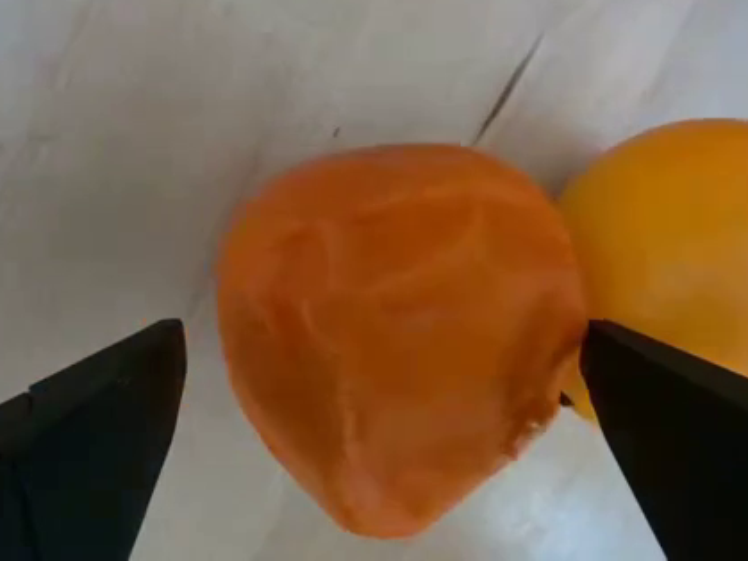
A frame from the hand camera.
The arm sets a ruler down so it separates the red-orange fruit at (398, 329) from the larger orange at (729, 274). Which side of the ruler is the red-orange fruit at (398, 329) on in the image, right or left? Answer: left
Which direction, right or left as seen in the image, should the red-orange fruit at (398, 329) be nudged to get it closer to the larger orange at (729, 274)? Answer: right
